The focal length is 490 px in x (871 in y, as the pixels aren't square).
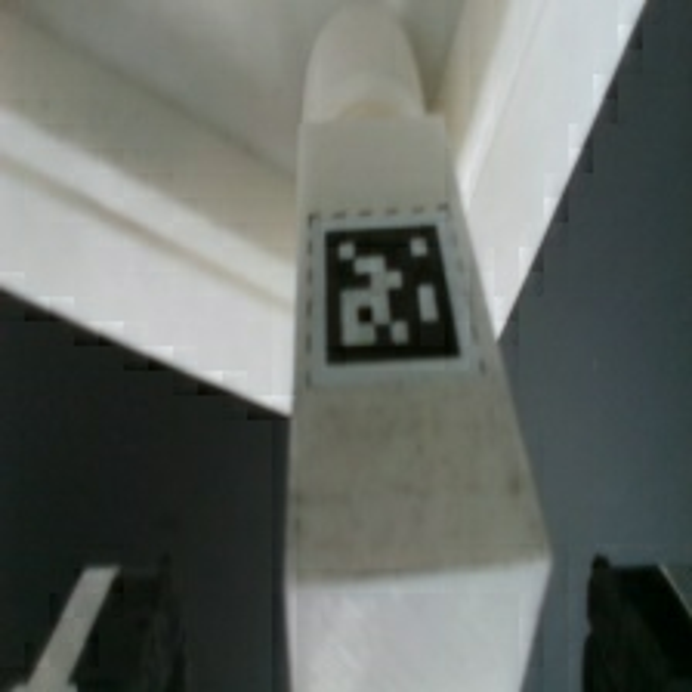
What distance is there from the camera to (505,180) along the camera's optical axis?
121 millimetres

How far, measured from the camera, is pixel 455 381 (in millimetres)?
70

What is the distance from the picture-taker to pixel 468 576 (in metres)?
0.057

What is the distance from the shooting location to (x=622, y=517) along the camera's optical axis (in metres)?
0.215

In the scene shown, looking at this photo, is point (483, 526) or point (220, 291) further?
point (220, 291)

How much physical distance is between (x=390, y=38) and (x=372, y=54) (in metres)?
0.010

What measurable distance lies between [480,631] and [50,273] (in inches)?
4.65

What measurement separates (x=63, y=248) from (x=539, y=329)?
150mm

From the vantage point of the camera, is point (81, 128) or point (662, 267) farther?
point (662, 267)

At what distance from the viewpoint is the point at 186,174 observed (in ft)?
0.421

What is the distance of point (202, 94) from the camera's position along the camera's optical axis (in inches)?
5.45

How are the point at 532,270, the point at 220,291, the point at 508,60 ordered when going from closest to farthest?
the point at 508,60, the point at 220,291, the point at 532,270

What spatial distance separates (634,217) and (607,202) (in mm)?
11

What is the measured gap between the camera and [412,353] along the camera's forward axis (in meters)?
0.072

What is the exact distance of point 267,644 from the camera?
0.780 feet

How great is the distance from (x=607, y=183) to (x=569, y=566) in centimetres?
11.3

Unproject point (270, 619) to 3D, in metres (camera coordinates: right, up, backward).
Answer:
(-0.038, -0.074, -0.231)

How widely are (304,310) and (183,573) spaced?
6.58 inches

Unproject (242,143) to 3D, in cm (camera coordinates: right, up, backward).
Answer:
(-3.2, 3.3, -14.4)

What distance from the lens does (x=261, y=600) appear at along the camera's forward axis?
0.226 metres

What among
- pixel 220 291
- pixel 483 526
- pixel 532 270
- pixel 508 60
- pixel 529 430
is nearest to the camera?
pixel 483 526

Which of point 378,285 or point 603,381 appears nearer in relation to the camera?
point 378,285

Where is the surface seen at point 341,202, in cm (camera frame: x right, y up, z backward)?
(-0.2, 1.4, -9.1)
